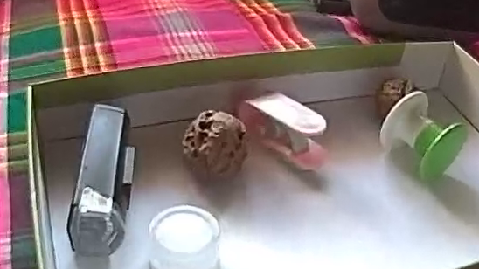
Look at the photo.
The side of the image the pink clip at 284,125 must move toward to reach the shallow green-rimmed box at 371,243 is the right.
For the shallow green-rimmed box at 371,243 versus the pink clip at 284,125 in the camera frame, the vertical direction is down.
